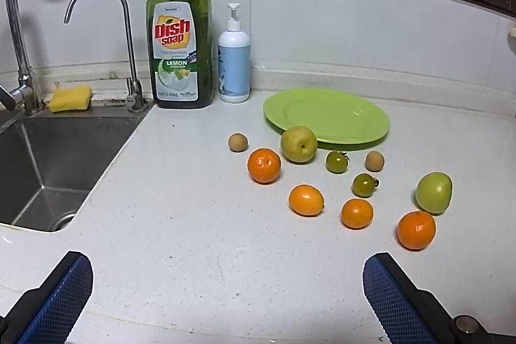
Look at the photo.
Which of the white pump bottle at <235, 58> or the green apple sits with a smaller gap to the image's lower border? the green apple
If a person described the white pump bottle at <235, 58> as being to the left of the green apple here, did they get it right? yes
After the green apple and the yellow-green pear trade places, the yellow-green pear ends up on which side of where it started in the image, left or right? right
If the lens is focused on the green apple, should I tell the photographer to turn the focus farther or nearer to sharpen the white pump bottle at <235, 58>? farther
